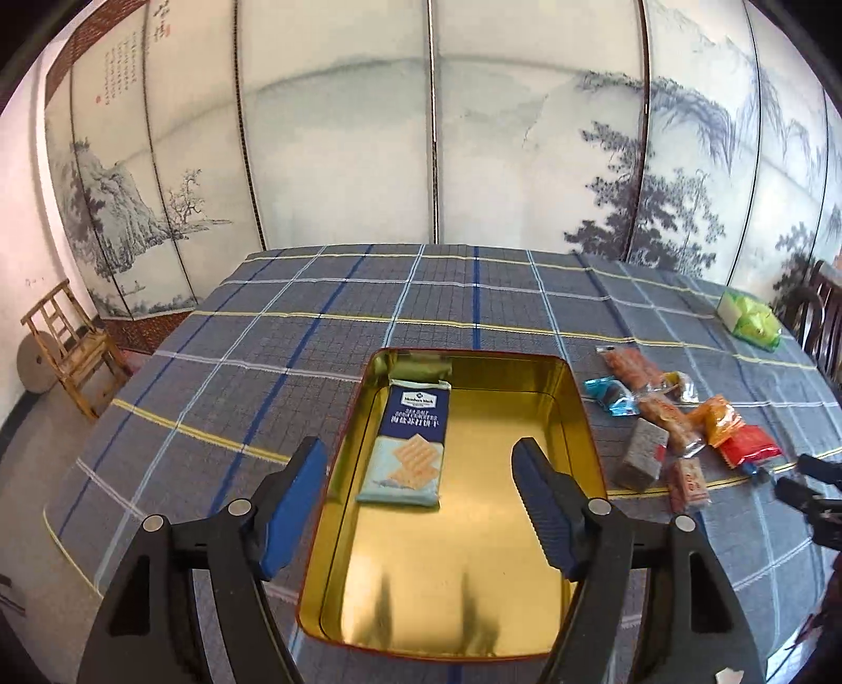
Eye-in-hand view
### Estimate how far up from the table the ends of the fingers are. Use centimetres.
12

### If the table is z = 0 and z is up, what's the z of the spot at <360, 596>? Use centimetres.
0

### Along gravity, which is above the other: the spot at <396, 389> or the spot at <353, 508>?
spot at <396, 389>

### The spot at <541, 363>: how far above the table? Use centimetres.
4

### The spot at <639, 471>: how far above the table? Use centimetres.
2

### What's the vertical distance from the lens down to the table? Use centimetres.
23

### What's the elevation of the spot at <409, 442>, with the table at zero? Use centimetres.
2

